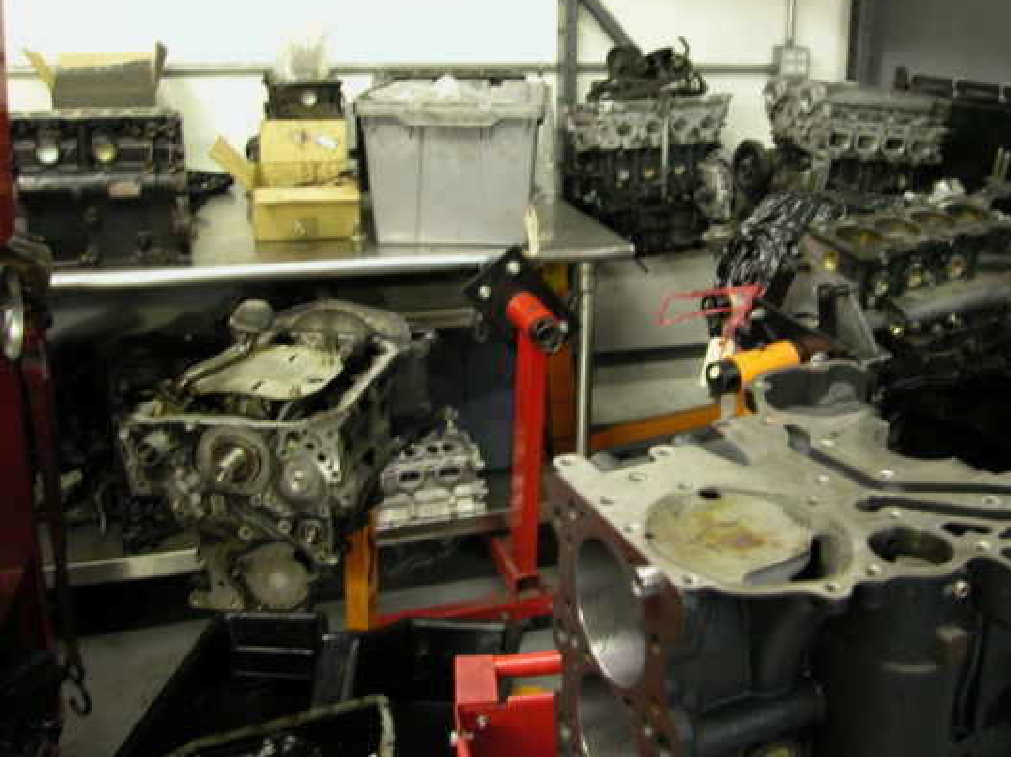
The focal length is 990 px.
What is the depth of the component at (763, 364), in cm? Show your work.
Edges: (737, 372), (798, 345)
True span ≈ 11.9 cm
Span in pixels = √((798 − 737)² + (372 − 345)²) = 67 px
Depth = focal length × true span ÷ span in pixels = 990 × 11.9 ÷ 67 = 175.8 cm
